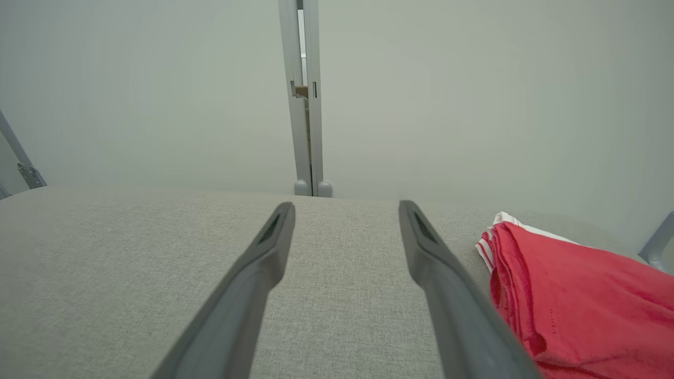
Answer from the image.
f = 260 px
I want to know how far point [432, 121] is from the camera. Round it. Say it as you would aloud. -> Twenty-four inches.
Which object has the greater depth, point [358, 317] or point [446, 270]? -> Point [358, 317].
Can you see whether point [258, 265] or point [88, 222] is farther from the camera? -> Point [88, 222].
I want to know how far point [258, 265] is from point [88, 222]. Round it. Say it as you would aloud. -> Seventeen inches.
